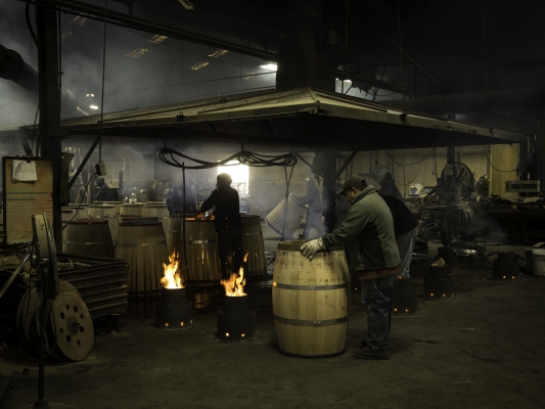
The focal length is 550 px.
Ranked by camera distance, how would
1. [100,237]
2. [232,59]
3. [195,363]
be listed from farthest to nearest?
1. [232,59]
2. [100,237]
3. [195,363]

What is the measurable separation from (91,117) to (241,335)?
212 inches

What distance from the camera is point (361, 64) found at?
20.0 metres

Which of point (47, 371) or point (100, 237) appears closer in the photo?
point (47, 371)

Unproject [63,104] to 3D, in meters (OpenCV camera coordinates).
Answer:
(-6.53, -3.12, 17.05)

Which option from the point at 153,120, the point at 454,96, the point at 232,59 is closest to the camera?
the point at 153,120

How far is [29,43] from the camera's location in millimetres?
19427

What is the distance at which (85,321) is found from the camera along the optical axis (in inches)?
243

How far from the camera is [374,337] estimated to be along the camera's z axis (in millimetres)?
6075

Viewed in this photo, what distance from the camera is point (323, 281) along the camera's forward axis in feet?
19.4

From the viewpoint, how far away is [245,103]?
789cm

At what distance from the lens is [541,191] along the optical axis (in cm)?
2009

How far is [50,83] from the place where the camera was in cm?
788

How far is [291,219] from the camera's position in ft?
59.9

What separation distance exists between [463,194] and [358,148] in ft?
22.0

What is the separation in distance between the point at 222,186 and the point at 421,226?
7.21 m

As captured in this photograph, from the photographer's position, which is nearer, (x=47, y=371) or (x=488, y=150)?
(x=47, y=371)

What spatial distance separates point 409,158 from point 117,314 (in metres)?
29.6

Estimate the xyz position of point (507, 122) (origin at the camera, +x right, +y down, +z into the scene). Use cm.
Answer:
(1149, -402, 2695)

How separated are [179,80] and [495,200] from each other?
14.9m

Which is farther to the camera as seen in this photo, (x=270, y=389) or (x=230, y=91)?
(x=230, y=91)

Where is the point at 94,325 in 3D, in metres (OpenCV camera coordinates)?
(-2.32, 1.58, 7.12)

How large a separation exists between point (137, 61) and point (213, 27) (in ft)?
34.7
